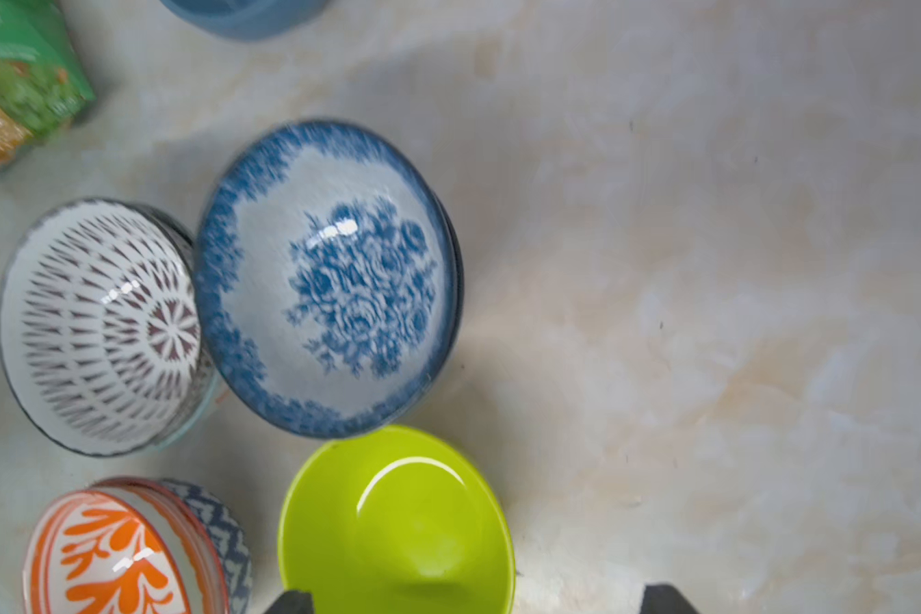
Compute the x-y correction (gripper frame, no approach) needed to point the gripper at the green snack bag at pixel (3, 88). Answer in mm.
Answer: left by 278 / up by 85
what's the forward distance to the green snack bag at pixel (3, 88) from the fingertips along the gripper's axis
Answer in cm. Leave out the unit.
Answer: 23.8
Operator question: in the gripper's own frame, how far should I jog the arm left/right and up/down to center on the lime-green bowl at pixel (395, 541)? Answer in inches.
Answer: left by 1.6 / down by 4.5
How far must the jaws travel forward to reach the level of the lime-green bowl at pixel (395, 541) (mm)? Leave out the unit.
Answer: 108
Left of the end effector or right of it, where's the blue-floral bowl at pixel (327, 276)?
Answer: left
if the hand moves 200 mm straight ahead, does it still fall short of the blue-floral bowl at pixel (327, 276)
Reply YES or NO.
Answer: NO
